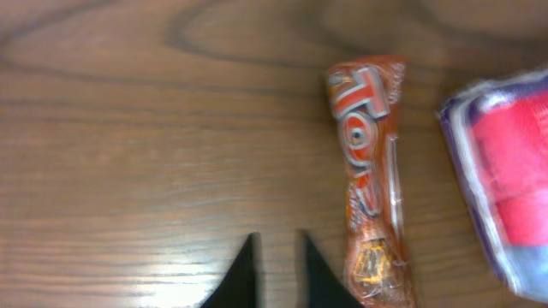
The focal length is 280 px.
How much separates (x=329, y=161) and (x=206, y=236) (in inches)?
3.94

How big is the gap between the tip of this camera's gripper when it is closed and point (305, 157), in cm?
10.6

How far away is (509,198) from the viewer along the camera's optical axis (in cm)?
15.3

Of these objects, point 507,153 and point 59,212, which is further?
point 59,212

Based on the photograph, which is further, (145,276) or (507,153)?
(145,276)

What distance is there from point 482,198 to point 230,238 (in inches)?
6.32

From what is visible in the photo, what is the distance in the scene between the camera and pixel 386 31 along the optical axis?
193mm

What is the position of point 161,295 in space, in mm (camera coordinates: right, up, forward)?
(-77, -100, 193)

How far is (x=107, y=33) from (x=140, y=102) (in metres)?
0.06

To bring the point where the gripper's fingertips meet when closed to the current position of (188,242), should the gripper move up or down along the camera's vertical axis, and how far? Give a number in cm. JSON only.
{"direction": "down", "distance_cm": 2.8}

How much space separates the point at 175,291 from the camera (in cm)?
19.3

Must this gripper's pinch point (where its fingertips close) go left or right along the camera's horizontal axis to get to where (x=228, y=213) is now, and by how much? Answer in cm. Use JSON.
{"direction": "left", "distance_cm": 3.0}

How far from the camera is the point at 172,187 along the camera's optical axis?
0.638ft

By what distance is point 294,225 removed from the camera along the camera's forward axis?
0.632 feet

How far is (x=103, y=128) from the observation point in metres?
0.20

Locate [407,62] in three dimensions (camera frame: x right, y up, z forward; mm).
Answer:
(95, 63, 193)

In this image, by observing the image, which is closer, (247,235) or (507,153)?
(507,153)

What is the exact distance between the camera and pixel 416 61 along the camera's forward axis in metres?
0.19

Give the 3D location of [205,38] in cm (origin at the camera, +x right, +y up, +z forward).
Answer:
(-4.7, 8.1, 19.5)

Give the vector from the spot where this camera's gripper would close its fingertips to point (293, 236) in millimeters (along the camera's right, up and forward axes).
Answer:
(15, -23, 98)

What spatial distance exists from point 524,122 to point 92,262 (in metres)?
0.28

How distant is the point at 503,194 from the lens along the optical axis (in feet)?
0.51

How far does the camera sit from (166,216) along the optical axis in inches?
7.65

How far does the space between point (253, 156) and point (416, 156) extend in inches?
4.45

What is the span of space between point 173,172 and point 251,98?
7.5 cm
